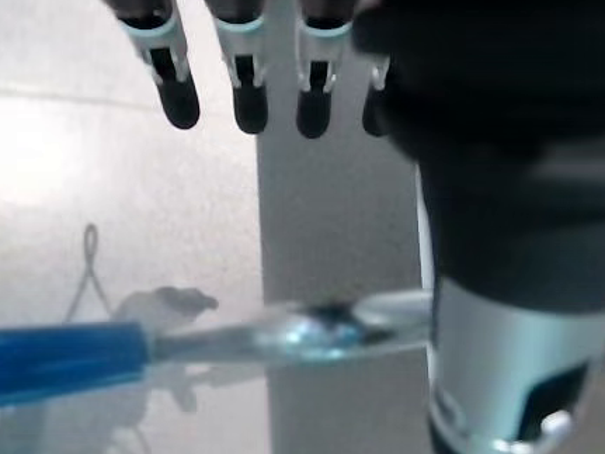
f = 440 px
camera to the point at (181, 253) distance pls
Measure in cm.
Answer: approx. 48.7 cm
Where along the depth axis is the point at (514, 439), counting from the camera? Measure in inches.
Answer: approx. 4.1 in
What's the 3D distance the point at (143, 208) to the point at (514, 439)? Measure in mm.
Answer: approx. 441 mm
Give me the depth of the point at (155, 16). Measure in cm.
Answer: approx. 12.1 cm
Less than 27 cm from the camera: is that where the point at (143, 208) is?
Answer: no
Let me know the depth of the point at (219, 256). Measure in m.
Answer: approx. 0.508 m
